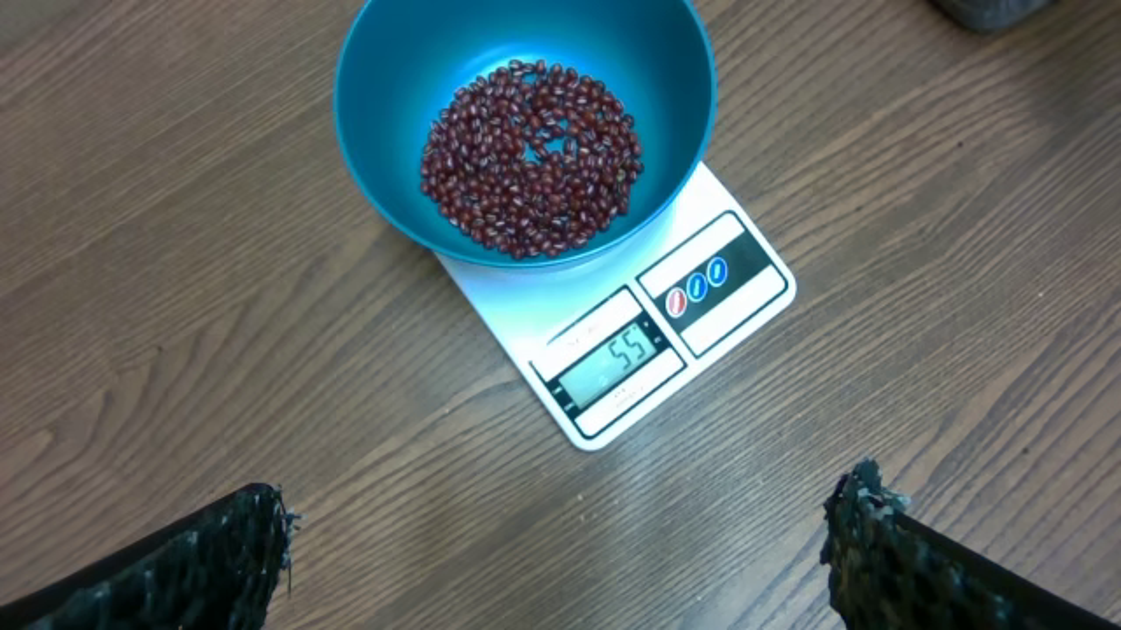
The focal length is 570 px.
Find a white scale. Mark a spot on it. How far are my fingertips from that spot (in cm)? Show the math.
Where the fingertips would meet: pixel (556, 517), depth ≈ 9.5 cm
White scale: pixel (613, 324), depth ≈ 30.7 cm
Ahead = object depth - fingertip depth = 30.7 - 9.5 = 21.2 cm
Right of the fingertips ≈ 2.9 cm
Down from the fingertips ≈ -2.9 cm
Straight-line distance = √(ahead² + right² + down²) = √(21.2² + 2.9² + (-2.9)²) = 21.6 cm
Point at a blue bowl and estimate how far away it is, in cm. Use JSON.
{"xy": [423, 46], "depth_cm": 28.9}
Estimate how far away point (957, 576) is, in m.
0.067
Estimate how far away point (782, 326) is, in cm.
32.4
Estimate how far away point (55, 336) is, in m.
0.337
